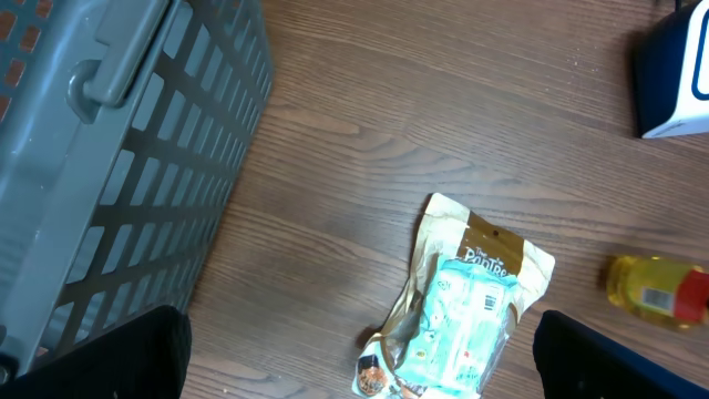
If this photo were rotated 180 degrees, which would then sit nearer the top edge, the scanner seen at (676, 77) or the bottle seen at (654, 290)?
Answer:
the bottle
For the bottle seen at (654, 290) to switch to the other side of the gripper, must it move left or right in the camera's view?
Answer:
left
